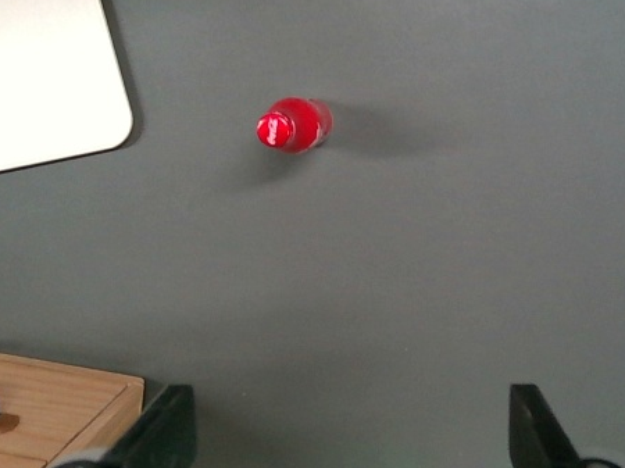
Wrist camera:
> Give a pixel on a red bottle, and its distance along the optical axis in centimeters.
<295, 127>, 44.4 cm
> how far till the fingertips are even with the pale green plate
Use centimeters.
Pale green plate not visible
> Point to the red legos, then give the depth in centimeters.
Not found
